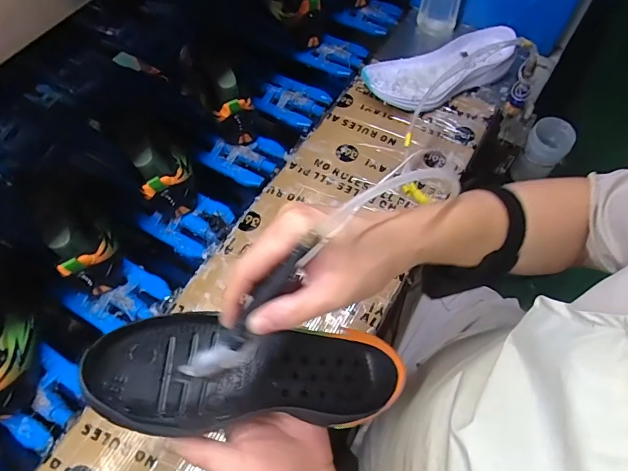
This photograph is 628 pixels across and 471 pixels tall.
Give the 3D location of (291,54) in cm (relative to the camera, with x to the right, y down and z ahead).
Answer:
(-4.2, -36.2, 82.6)

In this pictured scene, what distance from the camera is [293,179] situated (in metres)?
0.612

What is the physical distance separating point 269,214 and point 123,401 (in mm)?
321

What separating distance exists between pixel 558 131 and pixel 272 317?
703 millimetres

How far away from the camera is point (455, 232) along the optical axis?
314 mm

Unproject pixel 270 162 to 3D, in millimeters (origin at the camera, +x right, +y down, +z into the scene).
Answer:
(-70, -119, 680)

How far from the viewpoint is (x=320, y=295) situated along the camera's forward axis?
0.265 metres

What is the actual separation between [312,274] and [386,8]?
833 millimetres

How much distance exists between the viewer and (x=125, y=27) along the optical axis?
0.917 meters

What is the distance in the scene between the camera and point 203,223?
0.621 m

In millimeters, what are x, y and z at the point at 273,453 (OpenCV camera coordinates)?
(-32, 175, 333)

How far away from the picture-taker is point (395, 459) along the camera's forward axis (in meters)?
0.360

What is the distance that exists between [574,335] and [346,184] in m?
0.399

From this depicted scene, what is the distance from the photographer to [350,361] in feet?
1.271

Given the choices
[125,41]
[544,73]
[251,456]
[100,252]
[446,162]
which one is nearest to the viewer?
[251,456]

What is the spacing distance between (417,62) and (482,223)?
0.473m

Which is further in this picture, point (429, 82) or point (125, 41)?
point (125, 41)

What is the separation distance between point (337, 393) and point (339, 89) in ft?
2.107

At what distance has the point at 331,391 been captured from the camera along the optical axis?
36.9 cm

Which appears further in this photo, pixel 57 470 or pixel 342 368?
pixel 57 470

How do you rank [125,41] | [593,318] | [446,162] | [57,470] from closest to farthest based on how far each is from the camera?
1. [593,318]
2. [57,470]
3. [446,162]
4. [125,41]

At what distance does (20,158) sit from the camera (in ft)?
2.551

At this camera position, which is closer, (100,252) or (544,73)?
(100,252)
